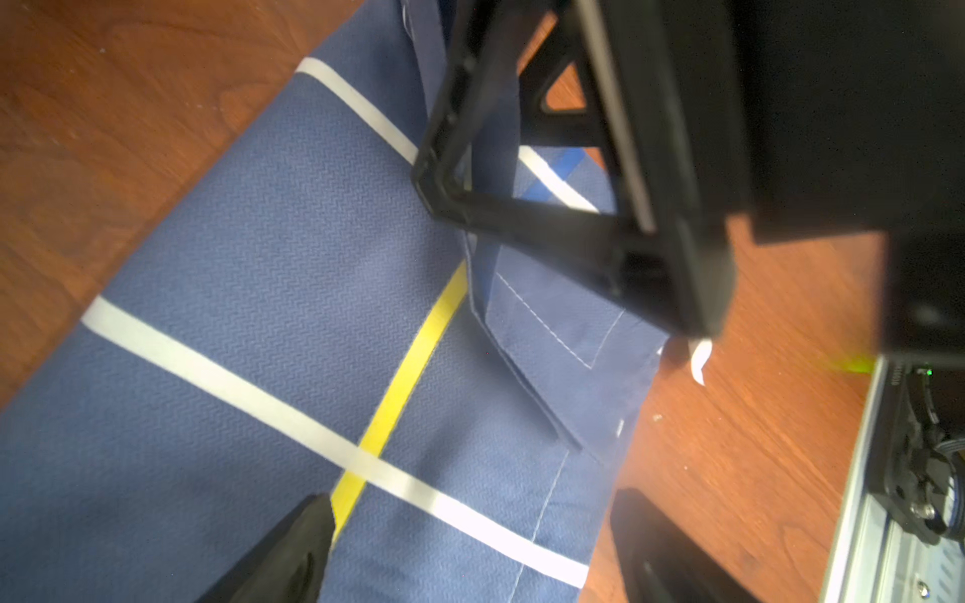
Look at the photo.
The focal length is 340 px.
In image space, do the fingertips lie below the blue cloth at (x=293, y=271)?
Yes.
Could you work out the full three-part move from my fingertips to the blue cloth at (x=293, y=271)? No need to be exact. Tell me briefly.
Estimate: 73 millimetres to the left, 38 millimetres up and 62 millimetres forward.
